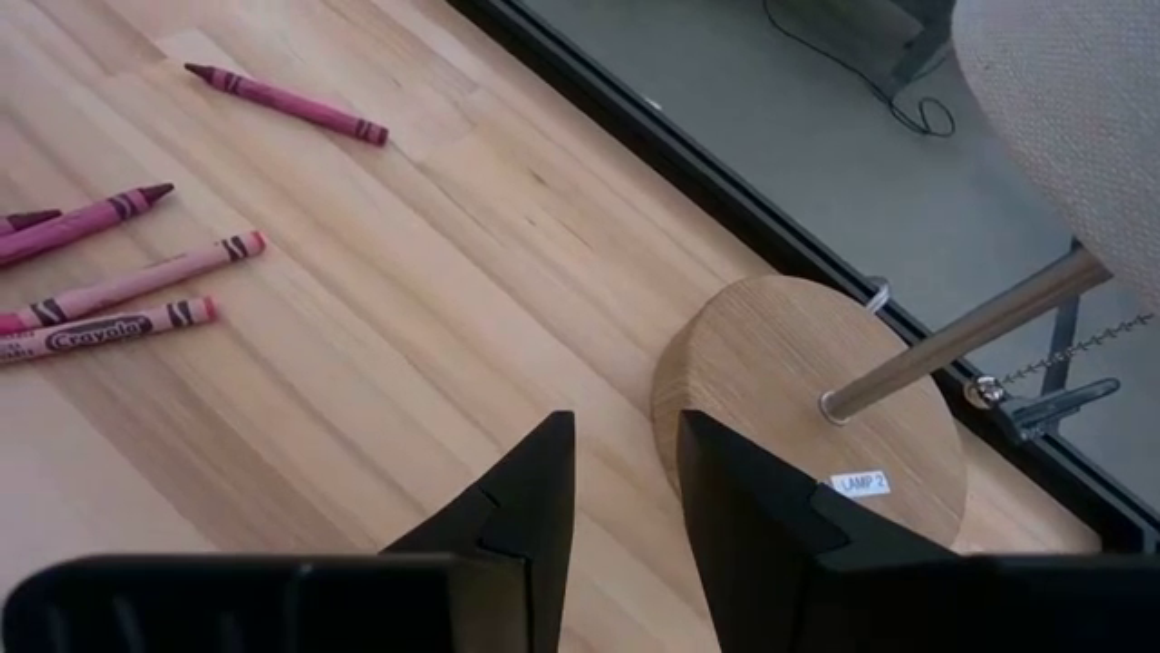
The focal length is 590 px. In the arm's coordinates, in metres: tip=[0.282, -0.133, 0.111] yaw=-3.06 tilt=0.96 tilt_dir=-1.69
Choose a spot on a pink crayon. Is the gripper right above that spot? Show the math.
Pink crayon: at (106, 329)
Going straight down, the gripper lands at: (512, 559)
Offset right in the image ≈ -0.145 m
Offset up in the image ≈ 0.062 m
Image right, in the arm's axes = (cos(yaw), sin(yaw)) = (cos(-3.06), sin(-3.06)) = (-0.997, -0.082)
Image up, in the arm's axes = (-sin(yaw), cos(yaw)) = (0.082, -0.997)
Move = offset right × image right + offset up × image up = -0.145 × (-0.997, -0.082) + 0.062 × (0.082, -0.997) = (0.150, -0.050) m
New position = tip + move = (0.282, -0.133) + (0.150, -0.050) = (0.432, -0.183) m
Length of the move = √(0.150² + (-0.050)²) = 0.158 m
Lined up (within 0.02 m)? 0.158 ≥ 0.02, so no
